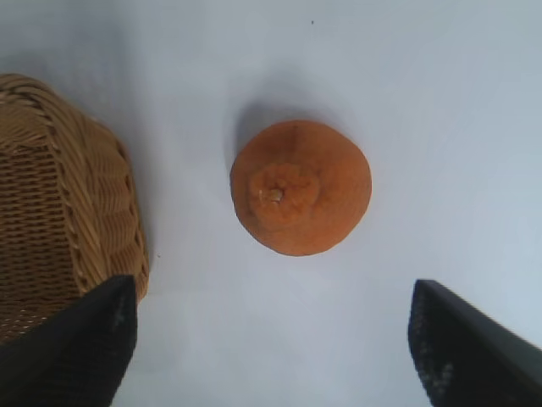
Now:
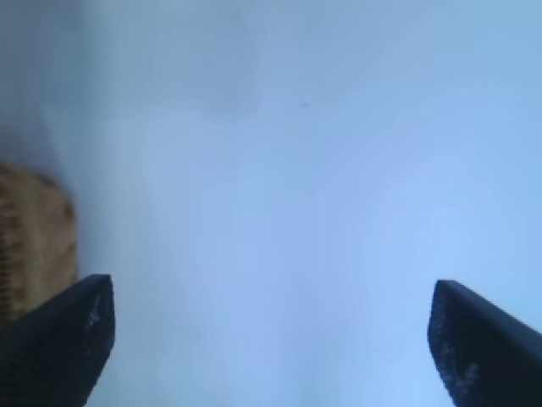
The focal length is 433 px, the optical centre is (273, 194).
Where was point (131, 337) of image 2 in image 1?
[200, 258]
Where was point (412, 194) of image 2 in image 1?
[474, 84]
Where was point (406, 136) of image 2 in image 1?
[458, 21]
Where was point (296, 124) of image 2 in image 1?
[337, 26]
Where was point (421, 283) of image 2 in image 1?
[495, 186]
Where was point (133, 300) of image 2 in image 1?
[199, 222]
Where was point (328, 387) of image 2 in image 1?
[398, 308]
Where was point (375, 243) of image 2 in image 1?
[436, 144]
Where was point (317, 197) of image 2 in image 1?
[366, 101]
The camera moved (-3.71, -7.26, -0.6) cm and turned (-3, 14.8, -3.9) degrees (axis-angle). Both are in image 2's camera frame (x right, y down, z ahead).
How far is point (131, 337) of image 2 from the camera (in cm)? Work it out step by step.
Match in image 1: (200, 258)
Lens distortion: small
With the camera's turn undone = (200, 258) rotated by (3, -14.8, 3.9) degrees = (74, 230)
Shift in y = 230 - 337 = -107 px
Pixels from centre = 230 - 194 = 36 px
Depth = (focal length × move down - pixels from centre × move ahead) / shift = (433 × (-7.26) - 36 × (-0.6)) / (-107) = (-3143.58 - (-21.6)) / (-107) = -3121.98 / (-107) = 29.2 cm
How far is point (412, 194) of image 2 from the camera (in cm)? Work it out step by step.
Match in image 1: (474, 84)
Lens distortion: small
With the camera's turn undone = (474, 84) rotated by (3, -14.8, 3.9) degrees = (359, 79)
Shift in y = 79 - 194 = -115 px
Pixels from centre = 79 - 194 = -115 px
Depth = (focal length × move down - pixels from centre × move ahead) / shift = (433 × (-7.26) - (-115) × (-0.6)) / (-115) = (-3143.58 - 69) / (-115) = -3212.58 / (-115) = 27.9 cm
